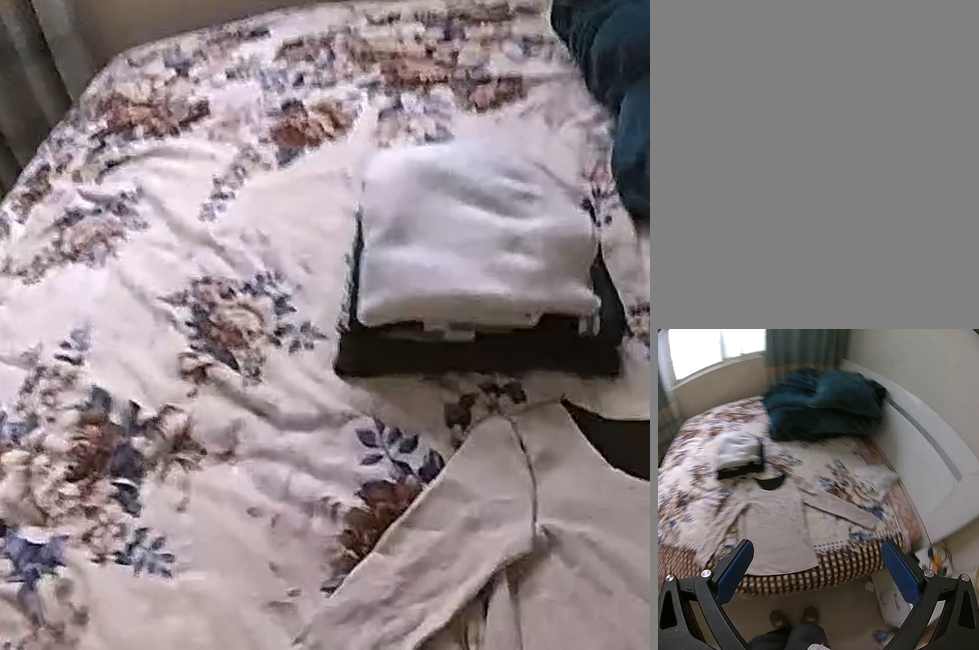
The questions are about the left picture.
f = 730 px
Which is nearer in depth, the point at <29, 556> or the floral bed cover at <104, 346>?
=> The point at <29, 556> is in front.
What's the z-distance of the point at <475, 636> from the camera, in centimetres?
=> The depth is 55.6 cm.
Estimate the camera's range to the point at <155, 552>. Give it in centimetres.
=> That's 69.7 cm.
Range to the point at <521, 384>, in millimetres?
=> Approximately 729 mm.
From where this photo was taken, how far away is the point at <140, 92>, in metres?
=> Around 1.507 m.
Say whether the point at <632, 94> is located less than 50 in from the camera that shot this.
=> yes
